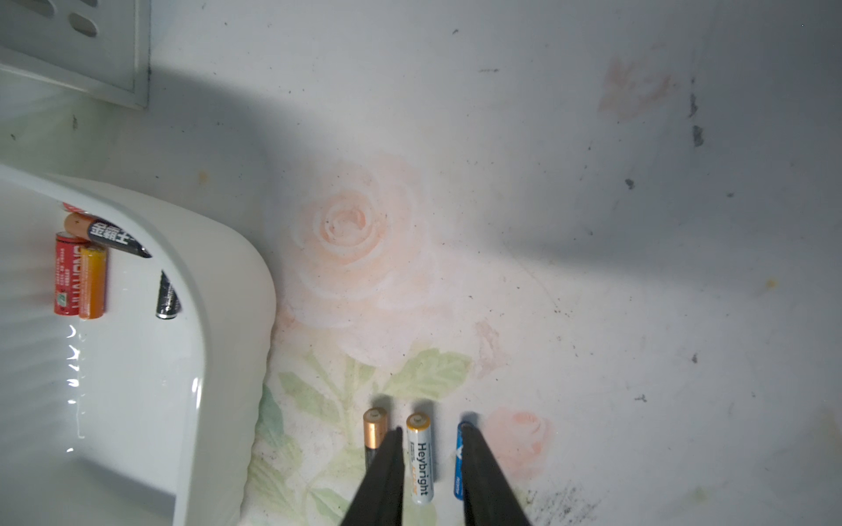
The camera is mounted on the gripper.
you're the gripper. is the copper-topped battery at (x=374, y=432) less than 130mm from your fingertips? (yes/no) Yes.
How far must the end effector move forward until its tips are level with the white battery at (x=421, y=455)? 45mm.
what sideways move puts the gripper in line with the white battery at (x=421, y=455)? Left 2mm.
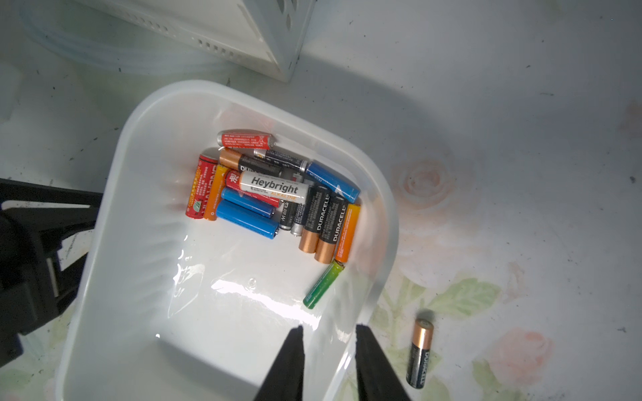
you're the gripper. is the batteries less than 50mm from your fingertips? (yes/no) No.
